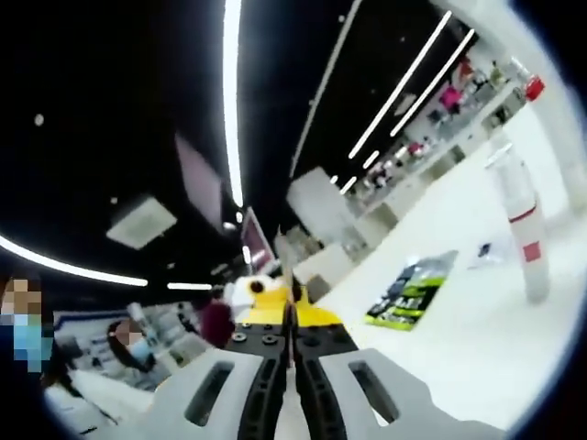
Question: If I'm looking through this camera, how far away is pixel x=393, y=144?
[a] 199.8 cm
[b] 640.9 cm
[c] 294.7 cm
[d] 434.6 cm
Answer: [d]

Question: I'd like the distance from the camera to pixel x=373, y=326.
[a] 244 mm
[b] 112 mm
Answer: [a]

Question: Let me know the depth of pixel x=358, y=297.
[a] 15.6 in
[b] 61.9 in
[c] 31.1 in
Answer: [a]

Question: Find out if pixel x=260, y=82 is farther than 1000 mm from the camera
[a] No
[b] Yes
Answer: [b]

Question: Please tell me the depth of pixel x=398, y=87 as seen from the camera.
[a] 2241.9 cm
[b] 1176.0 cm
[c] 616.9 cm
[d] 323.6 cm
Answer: [d]

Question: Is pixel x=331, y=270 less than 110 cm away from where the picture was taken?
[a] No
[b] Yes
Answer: [a]

